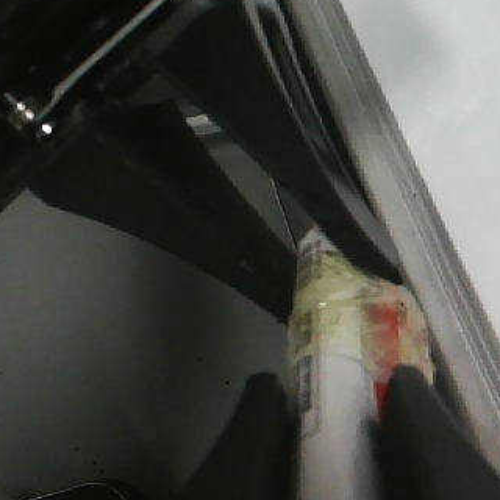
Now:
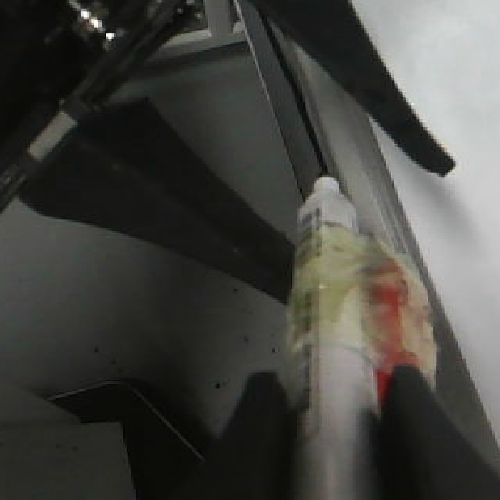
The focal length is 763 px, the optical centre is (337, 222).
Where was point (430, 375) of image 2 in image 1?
moved
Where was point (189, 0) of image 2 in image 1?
moved
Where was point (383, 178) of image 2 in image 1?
[430, 211]
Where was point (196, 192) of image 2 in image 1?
moved
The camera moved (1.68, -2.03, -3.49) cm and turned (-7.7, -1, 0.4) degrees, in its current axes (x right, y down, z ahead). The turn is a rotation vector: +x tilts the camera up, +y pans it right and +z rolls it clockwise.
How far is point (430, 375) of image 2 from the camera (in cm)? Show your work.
In image 1: it moved, so can't triangulate
Estimated depth ≈ 12.8 cm
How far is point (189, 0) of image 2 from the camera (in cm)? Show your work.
In image 1: it moved, so can't triangulate
Estimated depth ≈ 16.5 cm
